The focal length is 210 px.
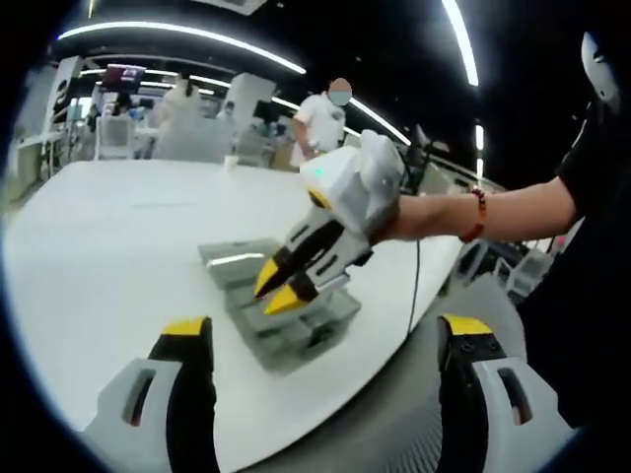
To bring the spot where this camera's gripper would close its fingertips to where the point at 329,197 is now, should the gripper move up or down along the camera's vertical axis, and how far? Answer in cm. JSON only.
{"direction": "up", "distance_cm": 7.4}

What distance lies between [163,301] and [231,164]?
82.9 centimetres

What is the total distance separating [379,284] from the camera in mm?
454

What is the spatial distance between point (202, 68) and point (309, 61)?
109.49 inches

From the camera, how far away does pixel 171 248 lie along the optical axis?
0.318 metres

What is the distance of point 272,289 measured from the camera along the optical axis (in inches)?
8.94

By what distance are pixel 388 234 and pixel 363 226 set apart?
6.5cm

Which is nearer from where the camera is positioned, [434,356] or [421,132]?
[434,356]

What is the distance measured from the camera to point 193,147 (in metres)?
1.047

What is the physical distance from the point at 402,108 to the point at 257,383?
205.61 inches

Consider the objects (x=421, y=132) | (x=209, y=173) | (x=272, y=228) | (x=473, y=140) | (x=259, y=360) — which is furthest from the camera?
(x=473, y=140)

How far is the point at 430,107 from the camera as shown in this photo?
3.469 metres

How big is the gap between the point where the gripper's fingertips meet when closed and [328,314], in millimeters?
155

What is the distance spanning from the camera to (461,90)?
92.69 inches

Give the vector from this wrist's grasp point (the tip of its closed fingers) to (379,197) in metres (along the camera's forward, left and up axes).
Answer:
(0.036, -0.046, 0.075)

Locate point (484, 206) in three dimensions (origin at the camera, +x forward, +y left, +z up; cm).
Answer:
(20.2, -19.7, 2.8)

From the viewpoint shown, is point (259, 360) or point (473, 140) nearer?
point (259, 360)

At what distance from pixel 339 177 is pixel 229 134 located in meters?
1.342

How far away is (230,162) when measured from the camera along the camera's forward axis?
2.943ft

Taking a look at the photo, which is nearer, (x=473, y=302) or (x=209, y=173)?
(x=473, y=302)

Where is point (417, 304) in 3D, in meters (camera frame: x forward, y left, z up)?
(0.412, -0.207, -0.169)

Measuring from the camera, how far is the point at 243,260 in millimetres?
345

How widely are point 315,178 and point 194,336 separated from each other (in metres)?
0.134

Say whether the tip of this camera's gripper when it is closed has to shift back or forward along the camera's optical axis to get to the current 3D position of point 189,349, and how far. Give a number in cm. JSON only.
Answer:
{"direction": "back", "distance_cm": 6.0}

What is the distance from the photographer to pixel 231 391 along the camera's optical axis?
0.508 ft

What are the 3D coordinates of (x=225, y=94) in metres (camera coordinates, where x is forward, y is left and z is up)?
(4.153, 2.558, 3.484)

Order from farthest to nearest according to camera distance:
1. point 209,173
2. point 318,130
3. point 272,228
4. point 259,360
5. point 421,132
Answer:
point 421,132 → point 318,130 → point 209,173 → point 272,228 → point 259,360
